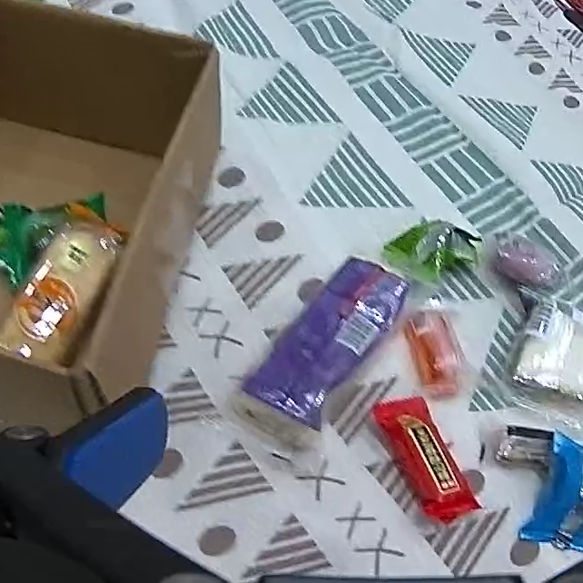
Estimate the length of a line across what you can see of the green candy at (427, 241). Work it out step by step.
Physical size ~ 3.8 cm
Edge pixels: (419, 222), (443, 276)
Size in the image = sqrt((443 - 419)**2 + (276 - 222)**2) = 59 px
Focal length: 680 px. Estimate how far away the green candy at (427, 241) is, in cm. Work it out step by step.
Depth = focal length * physical size / size in the image = 680 * 3.8 / 59 = 43.8 cm
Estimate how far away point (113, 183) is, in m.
0.390
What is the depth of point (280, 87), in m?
0.500
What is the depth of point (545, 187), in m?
0.511
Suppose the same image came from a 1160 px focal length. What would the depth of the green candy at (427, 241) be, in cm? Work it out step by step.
Depth = focal length * physical size / size in the image = 1160 * 3.8 / 59 = 74.7 cm
